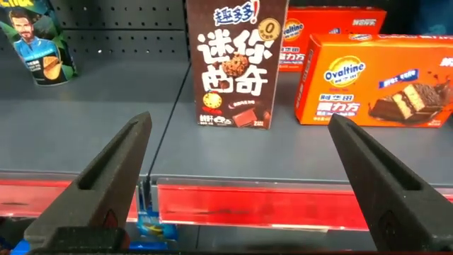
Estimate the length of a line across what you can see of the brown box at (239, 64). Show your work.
Actual span ≈ 8.6 cm
Edge pixels: (192, 64), (277, 64)
Span in the image = 277 − 192 = 85 px
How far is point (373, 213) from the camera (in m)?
0.088
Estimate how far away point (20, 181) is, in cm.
23.2
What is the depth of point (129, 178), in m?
0.096
